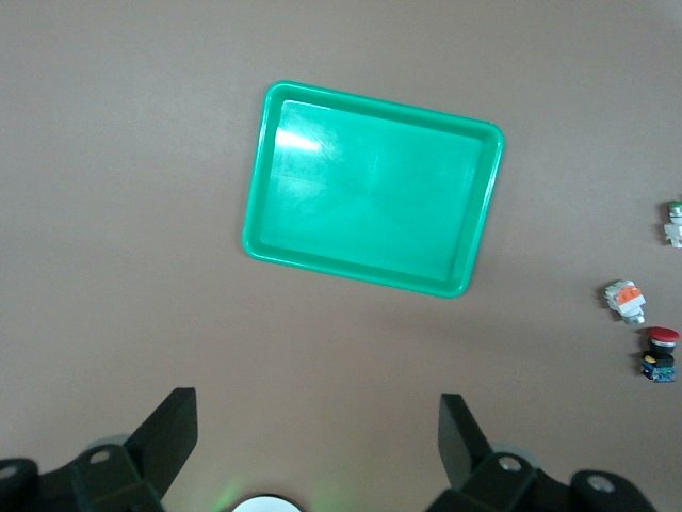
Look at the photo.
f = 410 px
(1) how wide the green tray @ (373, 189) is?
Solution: 33 cm
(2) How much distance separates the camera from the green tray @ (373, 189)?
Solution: 61 cm
